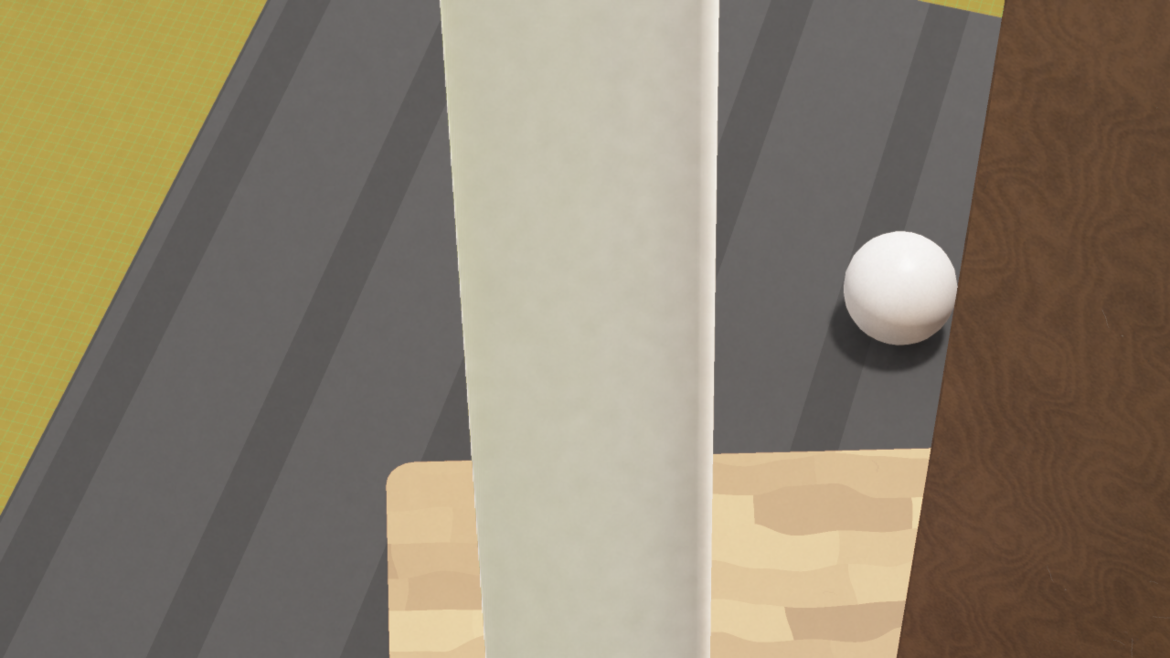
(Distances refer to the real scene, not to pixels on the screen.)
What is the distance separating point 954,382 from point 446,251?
400mm

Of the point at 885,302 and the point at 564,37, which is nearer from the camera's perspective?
the point at 564,37

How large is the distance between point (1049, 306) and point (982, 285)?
1.5 centimetres

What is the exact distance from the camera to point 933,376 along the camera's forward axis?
1032 mm

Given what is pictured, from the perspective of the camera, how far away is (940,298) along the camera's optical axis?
101.9cm

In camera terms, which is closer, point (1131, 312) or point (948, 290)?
point (1131, 312)

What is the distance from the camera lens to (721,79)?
44.11 inches

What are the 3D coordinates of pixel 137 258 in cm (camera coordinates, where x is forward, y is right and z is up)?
(105.7, -14.6, 2.3)

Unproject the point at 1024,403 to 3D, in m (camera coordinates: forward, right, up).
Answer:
(0.676, 0.091, -0.015)

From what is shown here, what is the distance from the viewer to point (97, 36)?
2382 millimetres

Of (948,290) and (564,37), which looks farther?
(948,290)

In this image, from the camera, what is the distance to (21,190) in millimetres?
2275

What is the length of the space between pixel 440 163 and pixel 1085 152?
1.616ft

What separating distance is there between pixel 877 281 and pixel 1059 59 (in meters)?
0.411

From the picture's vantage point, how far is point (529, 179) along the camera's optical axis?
52.1cm

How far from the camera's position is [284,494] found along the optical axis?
99.3cm

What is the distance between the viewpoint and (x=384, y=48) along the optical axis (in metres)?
1.126
